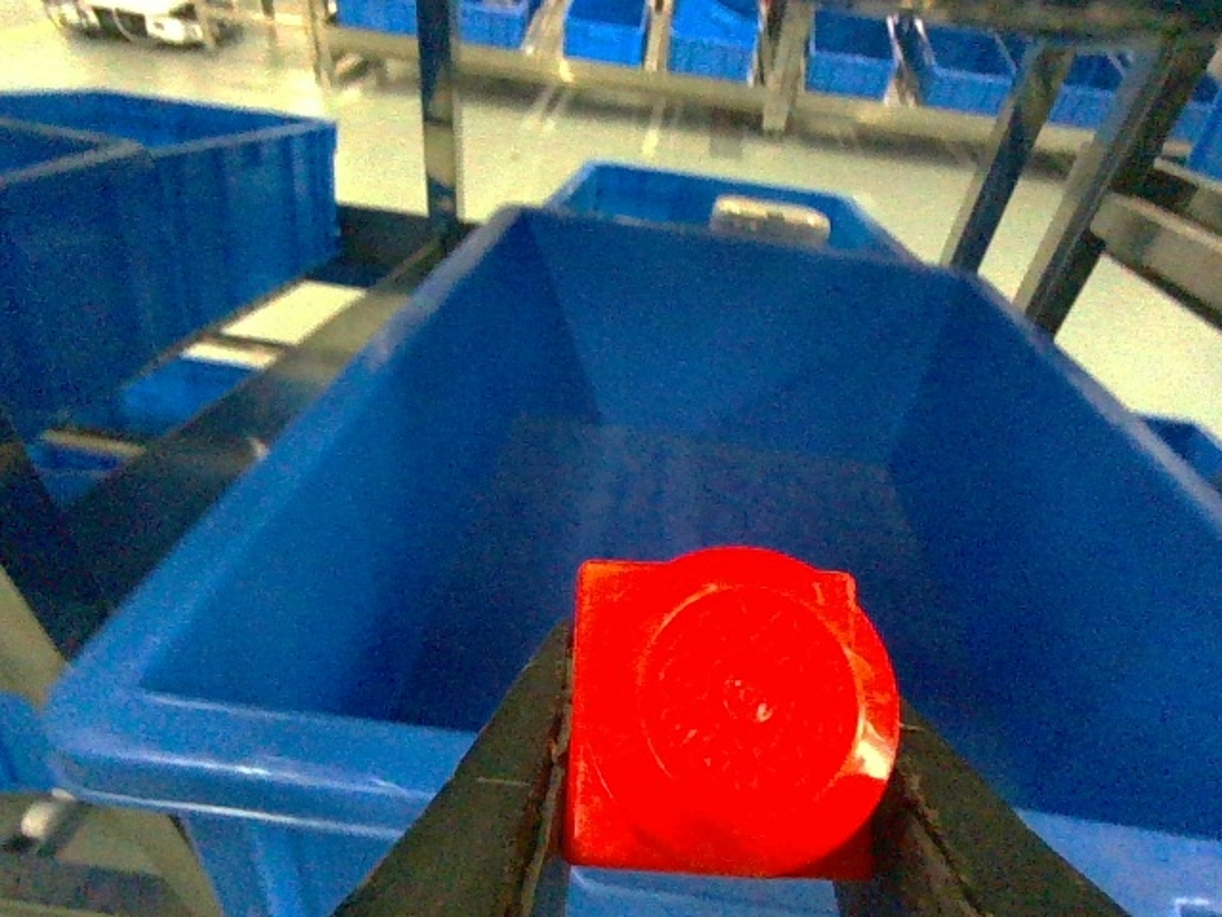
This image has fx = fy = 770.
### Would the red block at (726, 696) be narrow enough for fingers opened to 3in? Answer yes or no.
Yes

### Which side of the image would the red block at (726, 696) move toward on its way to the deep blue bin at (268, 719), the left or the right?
Left

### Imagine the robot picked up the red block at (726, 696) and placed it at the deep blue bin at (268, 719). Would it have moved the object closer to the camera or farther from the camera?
Farther

